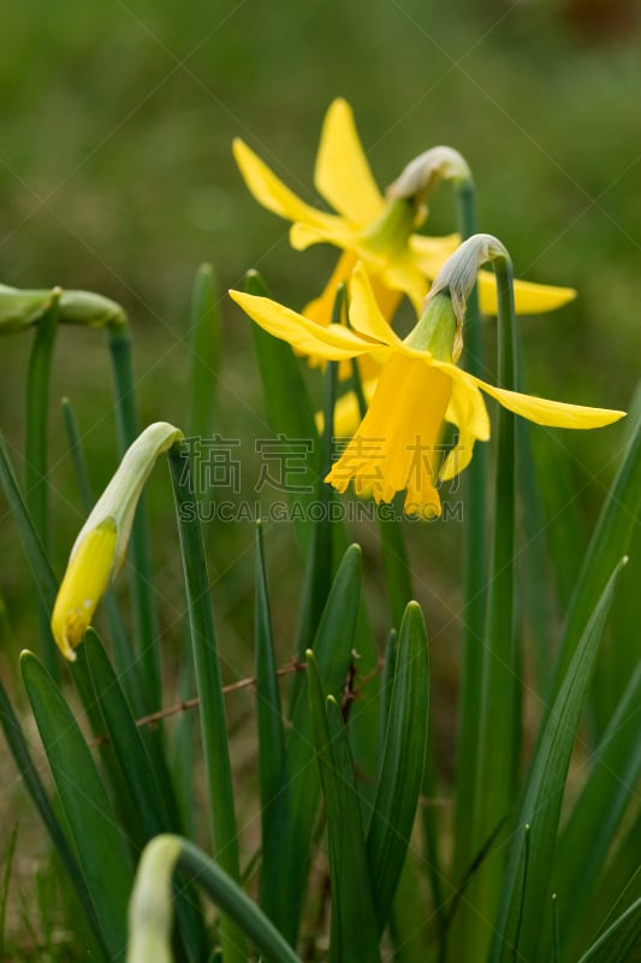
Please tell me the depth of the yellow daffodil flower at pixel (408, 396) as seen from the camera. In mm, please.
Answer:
345 millimeters
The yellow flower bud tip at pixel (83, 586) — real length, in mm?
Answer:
25 millimeters
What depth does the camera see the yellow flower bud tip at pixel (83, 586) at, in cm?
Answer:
30.8 centimeters
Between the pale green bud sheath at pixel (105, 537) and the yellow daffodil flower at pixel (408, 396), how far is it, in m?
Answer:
0.071 meters
